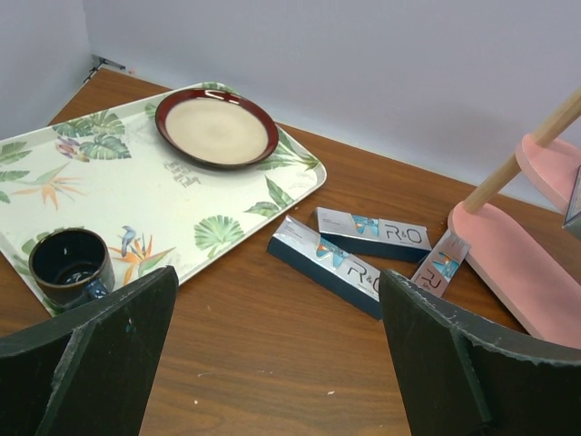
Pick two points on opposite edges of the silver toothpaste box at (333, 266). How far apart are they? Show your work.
Physical size ≈ 5.5 cm
Opposite edges: (322, 285), (343, 251)
Apparent size = √((343 - 322)² + (285 - 251)²) = 40 px
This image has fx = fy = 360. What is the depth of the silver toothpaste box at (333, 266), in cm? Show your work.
Depth = focal length × physical size / apparent size = 360 × 5.5 / 40 = 49.5 cm
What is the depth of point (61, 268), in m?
0.357
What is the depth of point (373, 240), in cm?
52.2
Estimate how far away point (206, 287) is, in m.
0.439
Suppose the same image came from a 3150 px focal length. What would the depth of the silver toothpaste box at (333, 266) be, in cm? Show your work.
Depth = focal length × physical size / apparent size = 3150 × 5.5 / 40 = 433.1 cm
